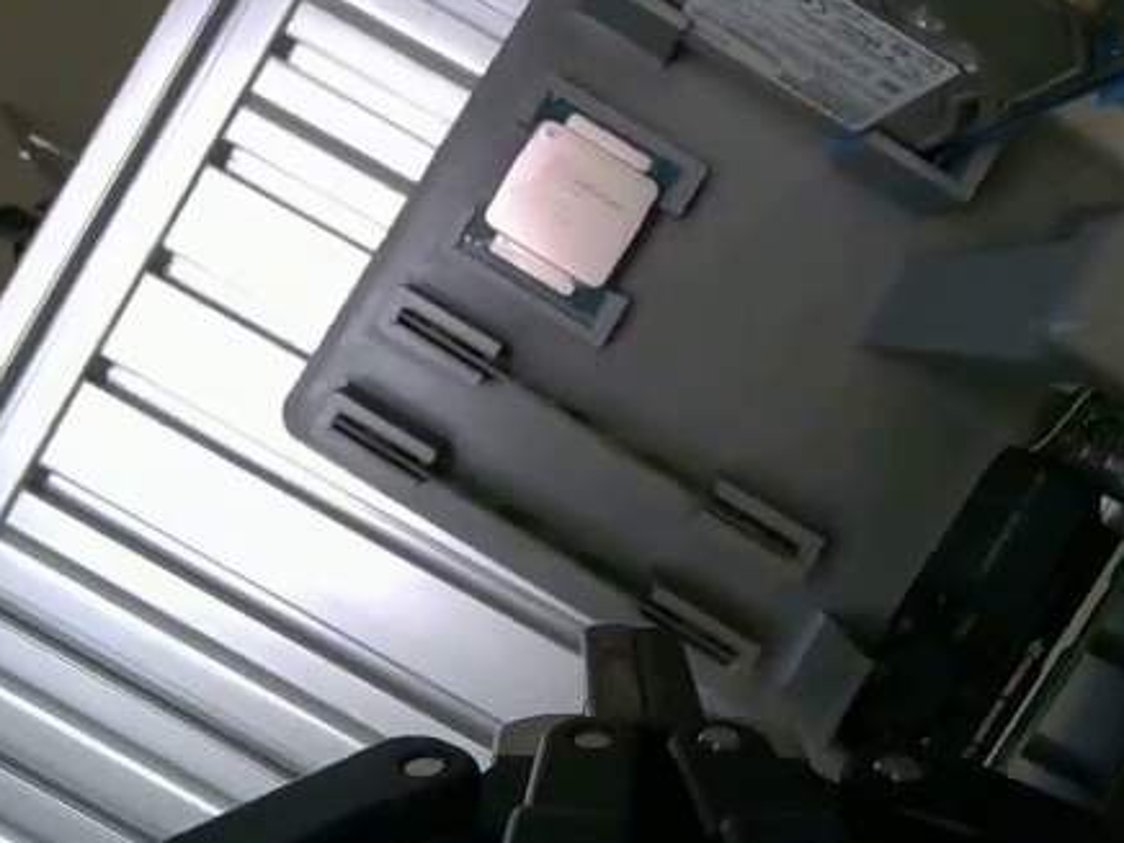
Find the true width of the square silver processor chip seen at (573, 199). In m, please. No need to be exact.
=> 0.04 meters
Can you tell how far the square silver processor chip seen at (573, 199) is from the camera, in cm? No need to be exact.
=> 30 centimeters
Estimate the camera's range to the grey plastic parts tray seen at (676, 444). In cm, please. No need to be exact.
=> 31 centimeters
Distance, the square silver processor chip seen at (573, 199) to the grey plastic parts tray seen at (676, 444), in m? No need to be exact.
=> 0.08 meters
